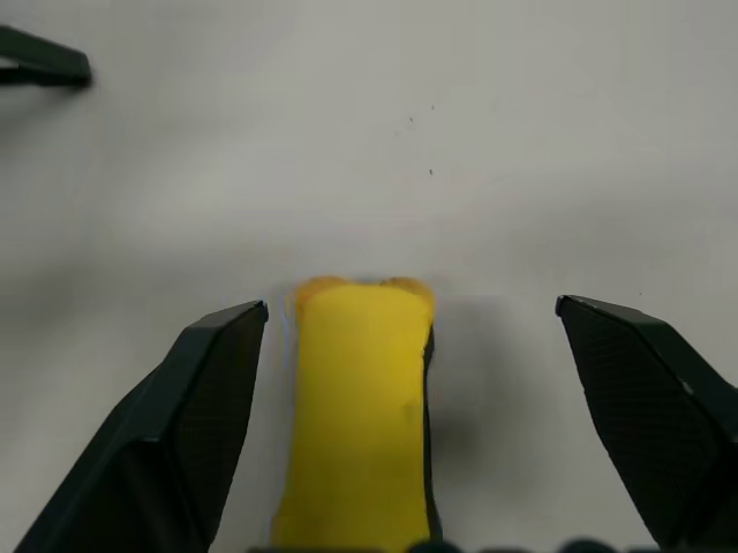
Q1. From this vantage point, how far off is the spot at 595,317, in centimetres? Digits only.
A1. 8.8

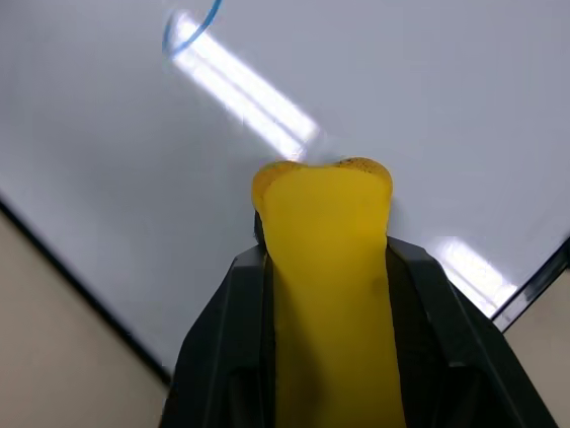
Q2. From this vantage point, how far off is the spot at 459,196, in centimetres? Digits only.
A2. 11.3

